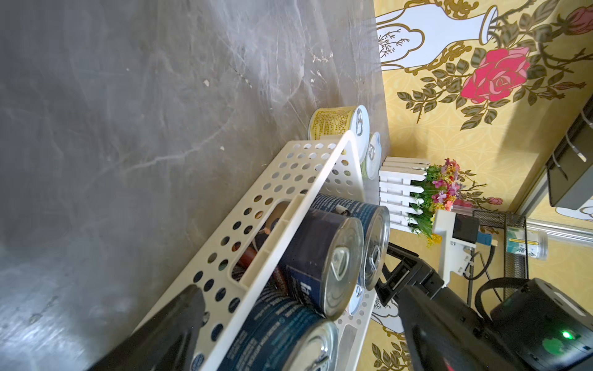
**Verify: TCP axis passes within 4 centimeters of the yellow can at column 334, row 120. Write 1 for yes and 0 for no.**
0

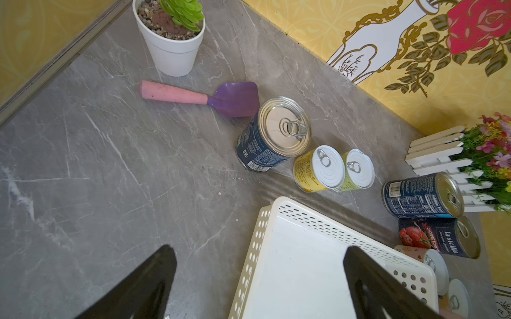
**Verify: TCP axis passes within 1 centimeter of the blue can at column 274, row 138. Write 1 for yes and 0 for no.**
0

